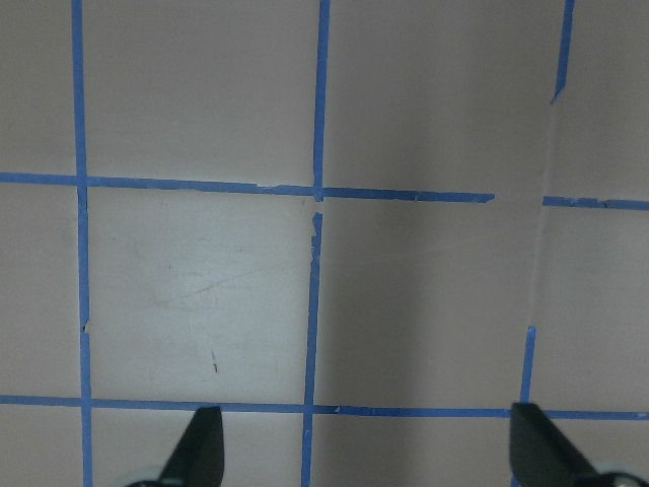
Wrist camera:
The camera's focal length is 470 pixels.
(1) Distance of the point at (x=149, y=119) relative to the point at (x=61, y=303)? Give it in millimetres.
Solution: 214 millimetres
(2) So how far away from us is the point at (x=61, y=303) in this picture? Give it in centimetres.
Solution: 49.2 centimetres
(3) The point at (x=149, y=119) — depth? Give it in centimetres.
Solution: 46.9 centimetres
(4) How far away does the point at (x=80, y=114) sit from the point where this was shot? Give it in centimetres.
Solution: 46.6 centimetres
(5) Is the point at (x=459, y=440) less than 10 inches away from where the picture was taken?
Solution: nope
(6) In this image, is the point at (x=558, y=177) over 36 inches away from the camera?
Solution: nope
